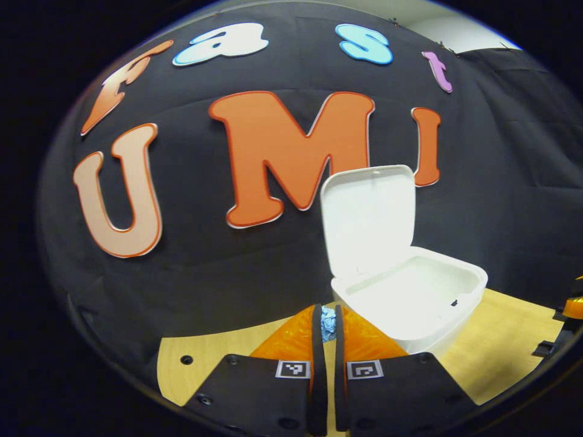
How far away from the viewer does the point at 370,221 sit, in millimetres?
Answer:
Around 312 millimetres.
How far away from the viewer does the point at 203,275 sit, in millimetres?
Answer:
Around 426 millimetres.
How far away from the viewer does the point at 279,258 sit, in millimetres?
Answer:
Around 468 millimetres.
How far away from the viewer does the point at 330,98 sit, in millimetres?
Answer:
Around 352 millimetres.
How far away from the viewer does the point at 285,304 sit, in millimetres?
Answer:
Around 535 millimetres.
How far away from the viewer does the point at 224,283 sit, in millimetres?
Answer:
Around 451 millimetres.
